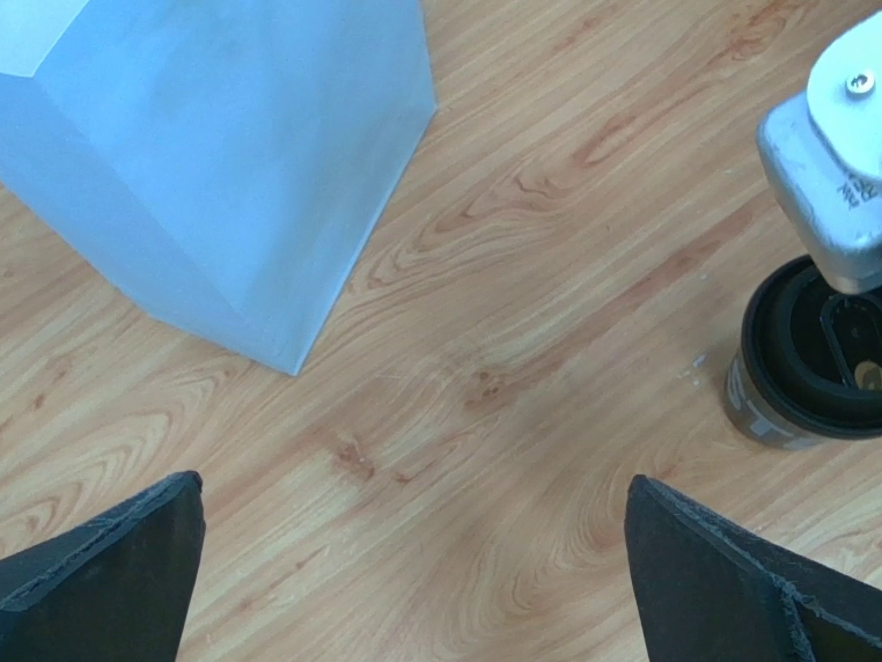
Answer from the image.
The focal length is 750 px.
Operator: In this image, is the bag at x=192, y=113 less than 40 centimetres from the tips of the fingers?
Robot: yes
